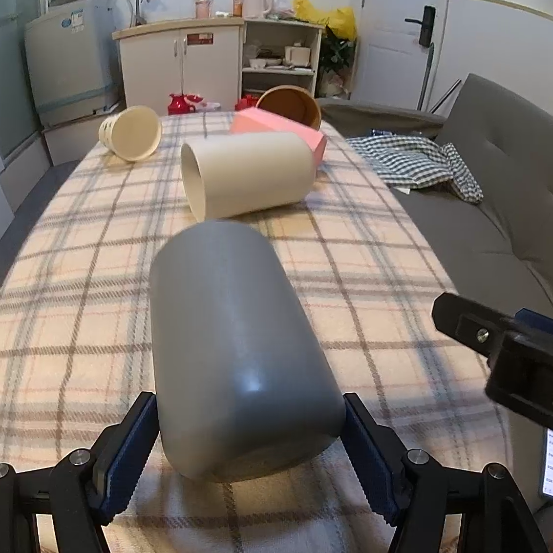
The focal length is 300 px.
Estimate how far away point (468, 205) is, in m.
0.711
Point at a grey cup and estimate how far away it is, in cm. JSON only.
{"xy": [231, 346], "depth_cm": 9.3}
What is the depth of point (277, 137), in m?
0.215
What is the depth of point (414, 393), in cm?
15.9
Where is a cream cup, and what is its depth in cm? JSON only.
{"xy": [131, 132], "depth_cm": 30.0}
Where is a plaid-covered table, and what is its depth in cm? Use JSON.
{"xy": [356, 287], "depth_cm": 20.8}
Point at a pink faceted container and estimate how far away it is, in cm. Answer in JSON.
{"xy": [267, 121], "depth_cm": 27.1}
